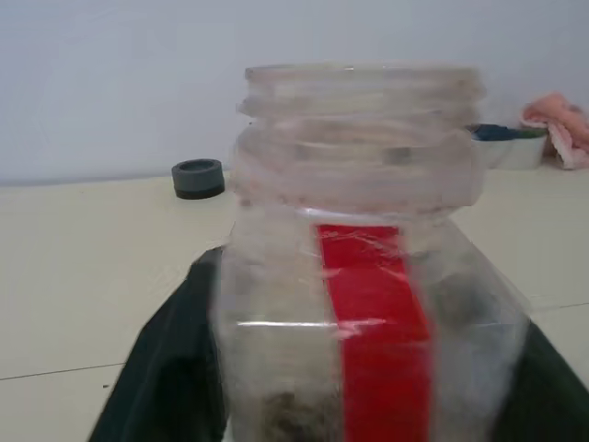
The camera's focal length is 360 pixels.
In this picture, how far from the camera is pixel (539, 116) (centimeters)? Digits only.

51.2

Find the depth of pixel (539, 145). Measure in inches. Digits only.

19.5

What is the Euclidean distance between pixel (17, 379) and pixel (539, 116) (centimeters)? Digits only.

63.8

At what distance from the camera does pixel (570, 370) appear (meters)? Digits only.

0.063

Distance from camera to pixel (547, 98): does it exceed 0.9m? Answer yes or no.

no

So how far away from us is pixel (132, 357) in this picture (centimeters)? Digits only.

6.4

